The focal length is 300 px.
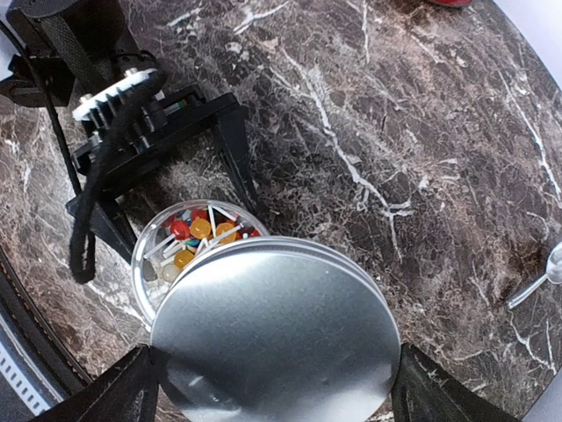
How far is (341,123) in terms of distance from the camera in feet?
0.858

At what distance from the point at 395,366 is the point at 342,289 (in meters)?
0.034

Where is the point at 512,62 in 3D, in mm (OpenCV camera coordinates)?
(321, -199, 280)

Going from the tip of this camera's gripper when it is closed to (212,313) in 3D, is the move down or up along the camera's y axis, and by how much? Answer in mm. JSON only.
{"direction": "up", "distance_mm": 22}

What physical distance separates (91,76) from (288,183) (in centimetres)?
17.8

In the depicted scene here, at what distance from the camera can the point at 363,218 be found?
0.848 ft

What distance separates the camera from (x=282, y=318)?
0.276 ft

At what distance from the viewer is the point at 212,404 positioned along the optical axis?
0.086 m

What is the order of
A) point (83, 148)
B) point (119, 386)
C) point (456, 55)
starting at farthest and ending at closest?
point (456, 55)
point (83, 148)
point (119, 386)

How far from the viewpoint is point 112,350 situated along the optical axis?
24.0cm

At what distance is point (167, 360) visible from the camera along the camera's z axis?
0.086 meters

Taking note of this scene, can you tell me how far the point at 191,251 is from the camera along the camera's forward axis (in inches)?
7.89

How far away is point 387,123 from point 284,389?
0.251 m

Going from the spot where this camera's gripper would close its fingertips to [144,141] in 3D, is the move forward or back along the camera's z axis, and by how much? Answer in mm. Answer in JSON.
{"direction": "forward", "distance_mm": 80}

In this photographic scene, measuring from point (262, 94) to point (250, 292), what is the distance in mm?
218

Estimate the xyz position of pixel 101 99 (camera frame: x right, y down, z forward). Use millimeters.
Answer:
(-75, -49, 111)

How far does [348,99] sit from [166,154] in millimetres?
174

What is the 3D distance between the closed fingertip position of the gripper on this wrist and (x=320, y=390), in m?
0.018

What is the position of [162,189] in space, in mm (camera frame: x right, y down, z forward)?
(-96, -19, 251)

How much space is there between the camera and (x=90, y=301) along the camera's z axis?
0.242m

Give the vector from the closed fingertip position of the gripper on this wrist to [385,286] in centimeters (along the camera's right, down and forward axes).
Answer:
(10.3, 1.6, 16.3)

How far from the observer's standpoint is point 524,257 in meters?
0.267

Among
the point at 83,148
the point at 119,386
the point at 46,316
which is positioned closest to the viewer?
the point at 119,386

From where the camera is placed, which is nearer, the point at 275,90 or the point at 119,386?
the point at 119,386

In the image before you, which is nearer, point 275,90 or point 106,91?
point 106,91

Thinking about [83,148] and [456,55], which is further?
[456,55]

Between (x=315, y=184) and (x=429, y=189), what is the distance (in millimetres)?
115
